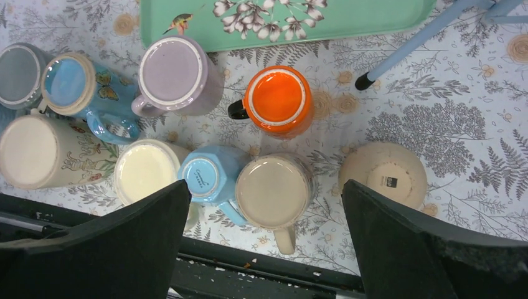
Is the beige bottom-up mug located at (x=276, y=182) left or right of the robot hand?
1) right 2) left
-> 1)
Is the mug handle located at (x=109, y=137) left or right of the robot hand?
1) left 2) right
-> 1)
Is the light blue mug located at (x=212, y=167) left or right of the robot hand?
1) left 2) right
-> 1)
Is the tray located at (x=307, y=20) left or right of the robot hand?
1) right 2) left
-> 1)
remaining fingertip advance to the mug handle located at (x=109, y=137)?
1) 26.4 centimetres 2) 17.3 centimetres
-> 2)
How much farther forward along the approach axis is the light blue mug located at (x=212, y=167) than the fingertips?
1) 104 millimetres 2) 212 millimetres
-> 1)
